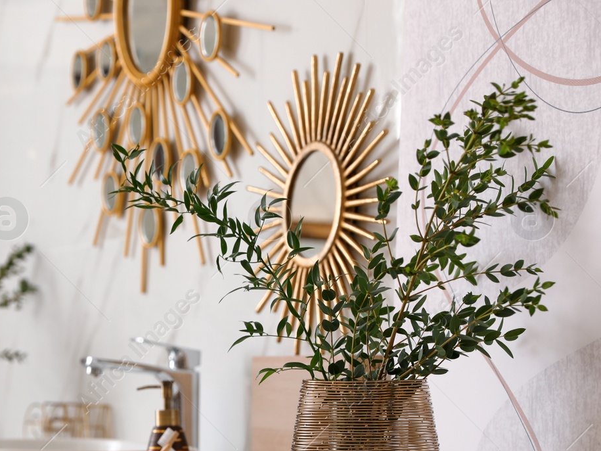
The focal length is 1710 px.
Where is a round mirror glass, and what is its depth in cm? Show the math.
Position in the image: (313, 201)
Opposite edges: (312, 257), (315, 152)
Size in the image = √((315 - 312)² + (257 - 152)²) = 105 px
Actual size ≈ 13.8 cm
Distance from the camera = focal length · actual size / size in the image = 1710 · 13.8 / 105 = 224.7 cm
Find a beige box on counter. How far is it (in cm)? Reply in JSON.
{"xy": [271, 438], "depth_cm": 230.6}
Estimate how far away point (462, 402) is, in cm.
194.0
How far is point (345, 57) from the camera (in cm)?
220.9
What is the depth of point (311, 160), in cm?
225.5
